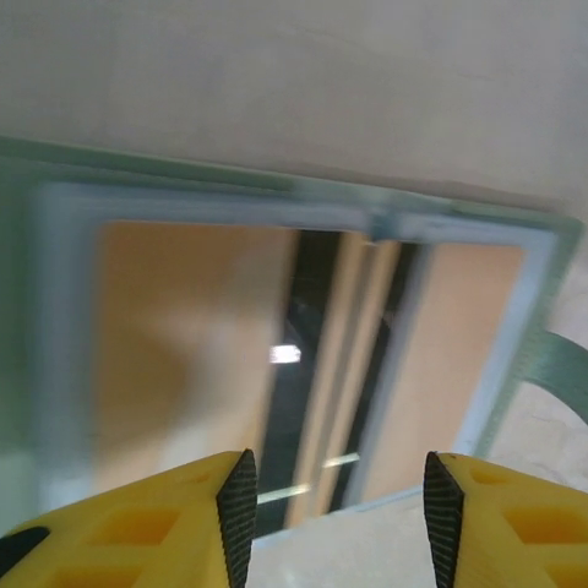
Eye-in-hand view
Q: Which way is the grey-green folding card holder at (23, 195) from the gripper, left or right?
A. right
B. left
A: B.
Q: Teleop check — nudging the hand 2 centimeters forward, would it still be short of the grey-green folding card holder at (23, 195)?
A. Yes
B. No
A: B.
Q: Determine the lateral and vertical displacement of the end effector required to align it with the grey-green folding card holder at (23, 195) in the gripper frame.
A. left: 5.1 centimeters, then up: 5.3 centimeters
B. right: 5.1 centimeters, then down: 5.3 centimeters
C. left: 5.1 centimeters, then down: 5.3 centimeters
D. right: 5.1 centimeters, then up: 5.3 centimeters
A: A.
